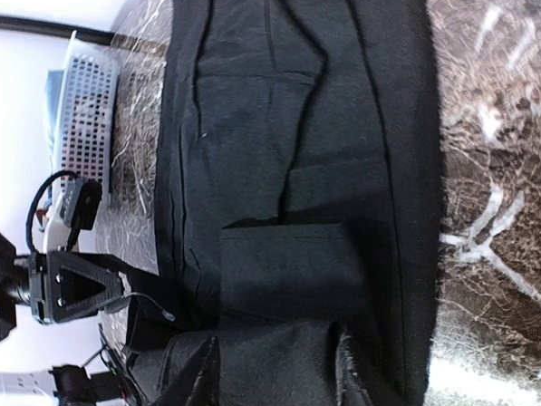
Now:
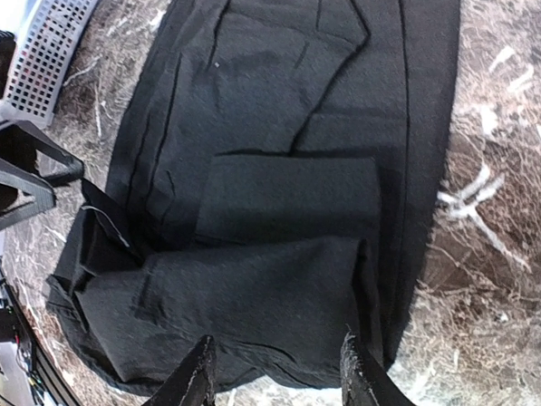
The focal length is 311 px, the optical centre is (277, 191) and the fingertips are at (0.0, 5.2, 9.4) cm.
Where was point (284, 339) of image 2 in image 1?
out of view
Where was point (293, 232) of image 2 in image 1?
[293, 304]
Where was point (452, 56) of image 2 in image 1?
[422, 50]
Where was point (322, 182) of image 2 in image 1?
[307, 250]
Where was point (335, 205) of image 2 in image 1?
[323, 273]
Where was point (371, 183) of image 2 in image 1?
[348, 247]
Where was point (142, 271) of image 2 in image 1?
[165, 352]
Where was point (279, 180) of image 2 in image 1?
[271, 251]
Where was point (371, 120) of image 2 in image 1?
[347, 163]
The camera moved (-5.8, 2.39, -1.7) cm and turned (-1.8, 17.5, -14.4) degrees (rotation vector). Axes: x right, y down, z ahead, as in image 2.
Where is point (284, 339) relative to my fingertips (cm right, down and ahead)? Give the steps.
Match in image 1: out of view, so can't triangulate
Depth ≈ 12.7 cm
Right of the camera ≈ 0.3 cm
Down from the camera ≈ 6.5 cm
From the fingertips = (right, down, depth) - fingertips = (0.3, 6.5, 12.7) - (0.0, 5.2, 9.4) = (0.3, 1.3, 3.3) cm
Would the fingertips close on that exact spot? no
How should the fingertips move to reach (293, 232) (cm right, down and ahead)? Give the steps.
Match in image 1: (293, 304)
Lens distortion: small
Without the rotation = (293, 304) rotated by (1.8, -17.5, 14.4) degrees = (169, 286)
Disparity in x = 169 - 293 = -124 px
Pixels from centre = 169 - 277 = -108 px
Depth = (focal length · move right - pixels from centre · move ahead) / disparity = (311 · (-5.8) - (-108) · (-1.7)) / (-124) = (-1803.8 - 183.6) / (-124) = -1987.4 / (-124) = 16.0 cm
Right of the camera = (x - centre x) · depth / focal length = (293 - 277) · 16.0 / 311 = 0.8 cm
Down from the camera = (y - centre y) · depth / focal length = (232 - 191) · 16.0 / 311 = 2.1 cm
From the fingertips = (right, down, depth) - fingertips = (0.8, 2.1, 16.0) - (0.0, 5.2, 9.4) = (0.8, -3.1, 6.6) cm
Would the fingertips close on that exact spot? no
